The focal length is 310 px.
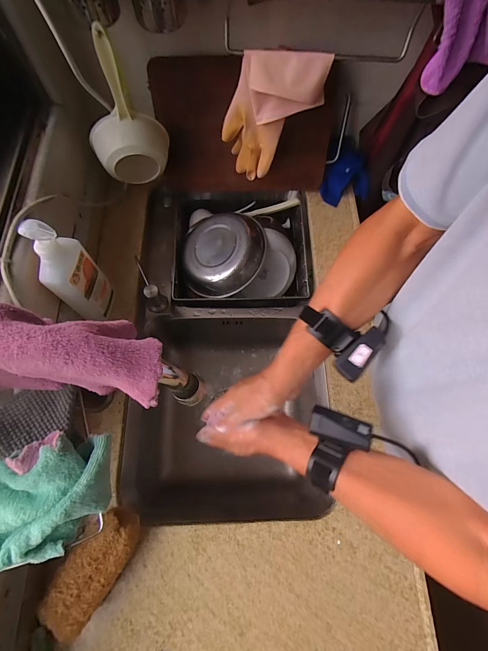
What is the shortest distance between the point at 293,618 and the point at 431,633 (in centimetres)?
20.6

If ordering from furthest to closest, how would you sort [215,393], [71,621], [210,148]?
[215,393], [210,148], [71,621]

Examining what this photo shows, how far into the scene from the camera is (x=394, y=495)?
313 millimetres

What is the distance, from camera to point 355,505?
1.051ft

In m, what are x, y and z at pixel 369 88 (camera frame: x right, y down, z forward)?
(0.254, -0.481, 0.619)

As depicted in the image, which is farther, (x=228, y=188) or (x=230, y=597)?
(x=228, y=188)

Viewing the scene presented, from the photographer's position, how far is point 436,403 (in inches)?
12.25

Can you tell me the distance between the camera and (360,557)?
1.610ft

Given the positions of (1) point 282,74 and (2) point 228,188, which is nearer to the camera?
(1) point 282,74

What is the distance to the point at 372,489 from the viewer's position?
322 millimetres

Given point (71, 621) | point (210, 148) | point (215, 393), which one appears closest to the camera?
point (71, 621)

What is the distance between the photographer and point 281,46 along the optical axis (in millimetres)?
548

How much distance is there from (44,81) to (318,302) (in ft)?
2.003

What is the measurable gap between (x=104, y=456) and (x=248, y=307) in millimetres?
434

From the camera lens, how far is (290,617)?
0.459 metres

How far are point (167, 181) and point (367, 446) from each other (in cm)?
68.3

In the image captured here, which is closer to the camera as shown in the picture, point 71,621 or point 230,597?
point 71,621

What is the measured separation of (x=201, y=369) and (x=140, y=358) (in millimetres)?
575

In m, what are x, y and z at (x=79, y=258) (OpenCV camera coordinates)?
(-0.256, -0.104, 0.477)

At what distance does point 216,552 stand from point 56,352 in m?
0.447

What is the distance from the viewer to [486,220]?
0.227 meters

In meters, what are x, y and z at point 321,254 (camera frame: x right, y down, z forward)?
(0.171, -0.157, 0.678)

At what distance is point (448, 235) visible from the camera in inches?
10.49
